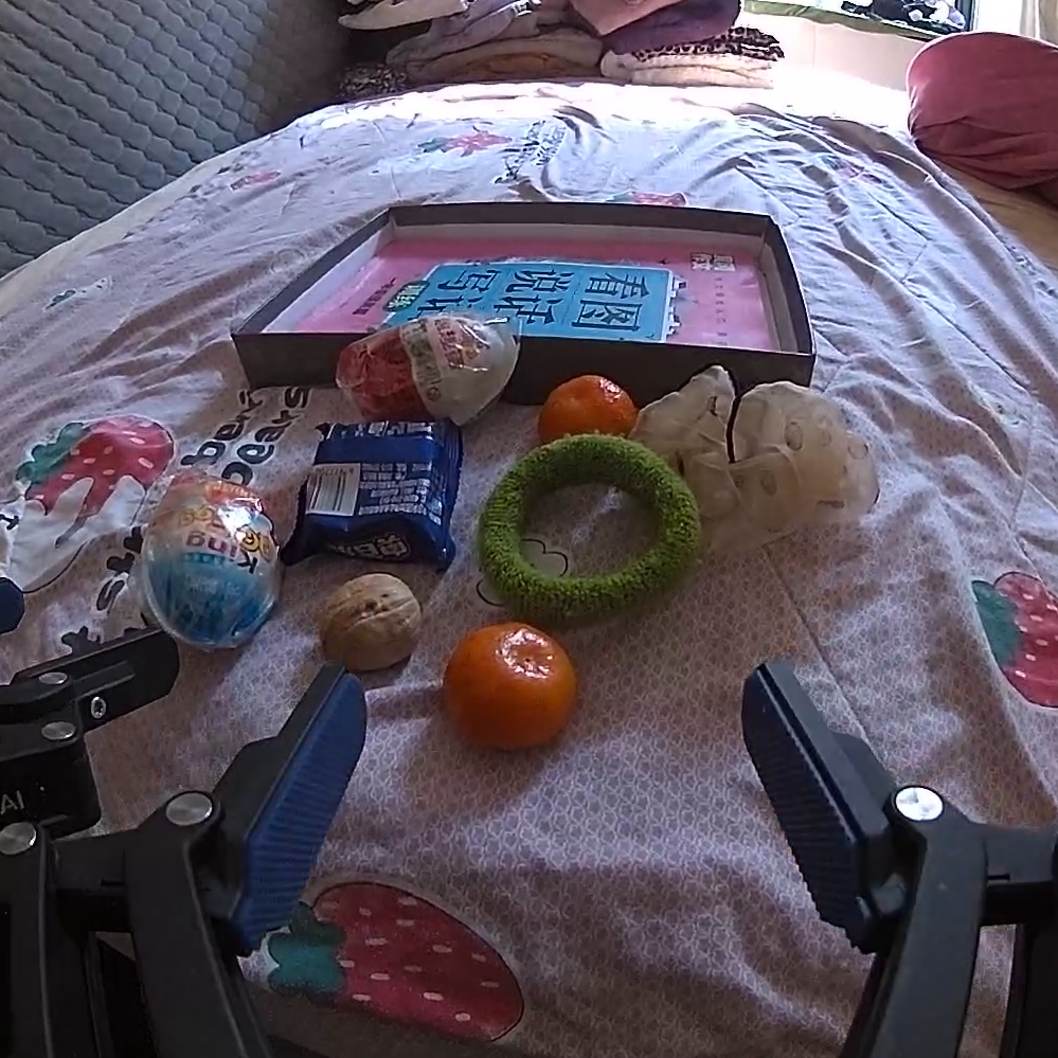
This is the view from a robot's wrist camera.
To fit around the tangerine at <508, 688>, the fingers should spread 4 cm.
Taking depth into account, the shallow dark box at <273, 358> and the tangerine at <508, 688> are 24 cm apart.
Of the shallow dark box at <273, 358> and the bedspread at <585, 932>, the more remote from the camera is the shallow dark box.
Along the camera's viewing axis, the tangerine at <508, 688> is 18 cm out.
